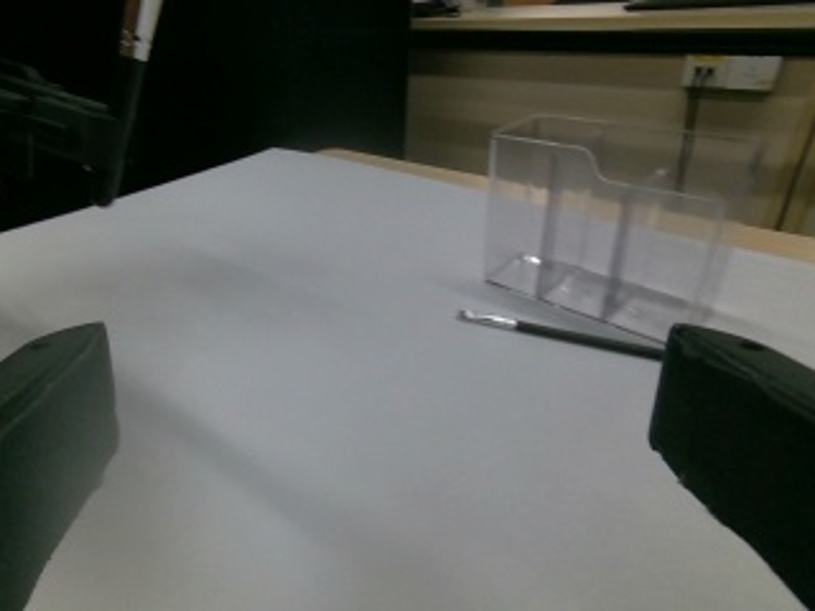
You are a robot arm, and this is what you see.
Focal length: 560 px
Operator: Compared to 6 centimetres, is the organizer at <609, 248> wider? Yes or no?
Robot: yes
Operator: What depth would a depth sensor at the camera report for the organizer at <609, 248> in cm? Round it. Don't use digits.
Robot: thirty centimetres
